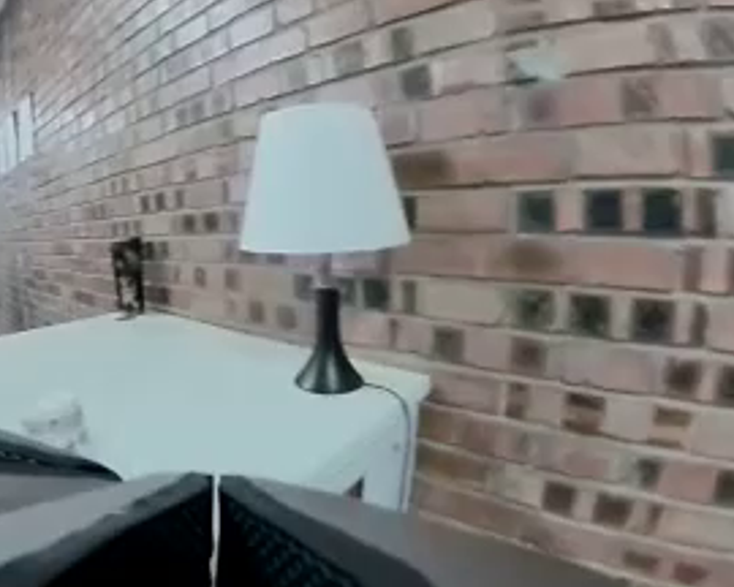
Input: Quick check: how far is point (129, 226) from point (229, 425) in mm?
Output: Around 796 mm.
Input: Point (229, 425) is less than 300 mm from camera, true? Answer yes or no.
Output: No.
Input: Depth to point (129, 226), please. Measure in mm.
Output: Around 984 mm.
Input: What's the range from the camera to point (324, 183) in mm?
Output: Around 453 mm.
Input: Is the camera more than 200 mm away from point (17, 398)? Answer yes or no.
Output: Yes.
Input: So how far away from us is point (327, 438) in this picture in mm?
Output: Around 448 mm.
